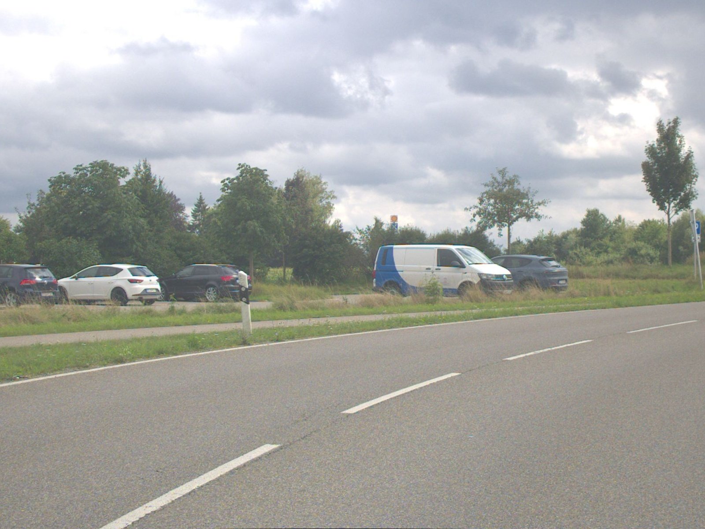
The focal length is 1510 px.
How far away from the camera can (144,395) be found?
46.5 ft

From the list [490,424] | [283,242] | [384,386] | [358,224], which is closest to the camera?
[490,424]

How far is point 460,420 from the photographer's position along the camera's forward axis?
41.9 ft

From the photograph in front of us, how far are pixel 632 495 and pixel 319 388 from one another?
6148mm

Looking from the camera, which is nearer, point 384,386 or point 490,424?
point 490,424

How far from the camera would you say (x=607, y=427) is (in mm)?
12344

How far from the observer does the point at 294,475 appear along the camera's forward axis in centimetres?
966

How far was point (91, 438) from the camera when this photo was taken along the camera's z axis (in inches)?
439

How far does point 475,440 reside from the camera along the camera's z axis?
37.7ft

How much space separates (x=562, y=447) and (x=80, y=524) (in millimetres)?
4403

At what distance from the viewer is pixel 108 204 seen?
57711 mm

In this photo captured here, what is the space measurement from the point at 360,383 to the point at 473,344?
581 cm

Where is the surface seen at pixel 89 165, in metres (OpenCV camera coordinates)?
(-10.39, -3.91, 59.56)

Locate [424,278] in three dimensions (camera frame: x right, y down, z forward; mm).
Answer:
(2412, 452, 50304)

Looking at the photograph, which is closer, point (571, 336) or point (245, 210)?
point (571, 336)

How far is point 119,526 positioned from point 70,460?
7.12ft

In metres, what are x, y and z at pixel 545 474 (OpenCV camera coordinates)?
(1.26, 1.36, 9.85)

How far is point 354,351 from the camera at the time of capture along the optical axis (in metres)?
19.7

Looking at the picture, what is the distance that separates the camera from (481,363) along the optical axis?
59.2 feet

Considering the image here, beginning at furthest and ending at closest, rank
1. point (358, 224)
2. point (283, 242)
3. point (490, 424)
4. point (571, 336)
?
1. point (358, 224)
2. point (283, 242)
3. point (571, 336)
4. point (490, 424)

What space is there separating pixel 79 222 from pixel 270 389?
4494cm

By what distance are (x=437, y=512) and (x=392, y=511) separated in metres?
0.26

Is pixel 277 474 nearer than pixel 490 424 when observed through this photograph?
Yes
